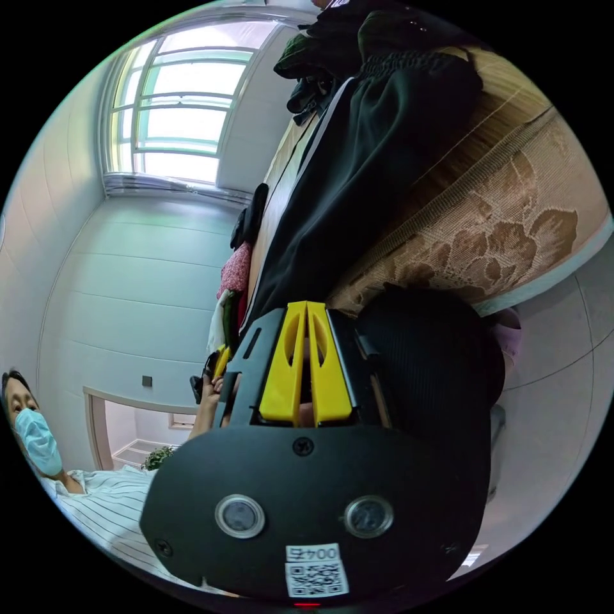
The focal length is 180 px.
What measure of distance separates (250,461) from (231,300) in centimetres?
127.0

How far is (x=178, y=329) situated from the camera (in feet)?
6.100

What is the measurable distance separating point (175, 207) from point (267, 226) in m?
2.784

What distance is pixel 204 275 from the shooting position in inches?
87.71

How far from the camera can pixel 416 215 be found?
14.5cm

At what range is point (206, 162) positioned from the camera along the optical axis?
2.046 metres

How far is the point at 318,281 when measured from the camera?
26.7cm

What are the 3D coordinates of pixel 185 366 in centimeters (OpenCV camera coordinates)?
(-141.0, 65.8, 176.3)

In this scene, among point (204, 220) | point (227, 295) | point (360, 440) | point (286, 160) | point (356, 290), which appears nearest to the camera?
point (360, 440)

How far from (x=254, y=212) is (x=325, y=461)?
140.1cm

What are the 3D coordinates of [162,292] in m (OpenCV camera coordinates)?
(-1.861, -0.236, 1.879)

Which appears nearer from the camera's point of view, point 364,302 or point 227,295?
point 364,302

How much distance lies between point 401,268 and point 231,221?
3.227m

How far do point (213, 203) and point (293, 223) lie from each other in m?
3.199

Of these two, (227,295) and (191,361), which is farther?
(191,361)

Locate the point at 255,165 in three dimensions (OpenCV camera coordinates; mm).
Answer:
(-756, -2178, 2111)

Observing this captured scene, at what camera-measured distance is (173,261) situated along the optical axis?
81.16 inches

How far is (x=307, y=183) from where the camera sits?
33.8cm

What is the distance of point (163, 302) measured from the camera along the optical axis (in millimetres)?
1848

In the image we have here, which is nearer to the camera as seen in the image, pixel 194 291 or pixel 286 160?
pixel 286 160

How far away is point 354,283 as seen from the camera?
0.239 meters

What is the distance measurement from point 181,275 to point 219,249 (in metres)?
0.700

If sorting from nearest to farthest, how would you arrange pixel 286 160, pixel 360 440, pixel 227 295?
pixel 360 440 < pixel 286 160 < pixel 227 295
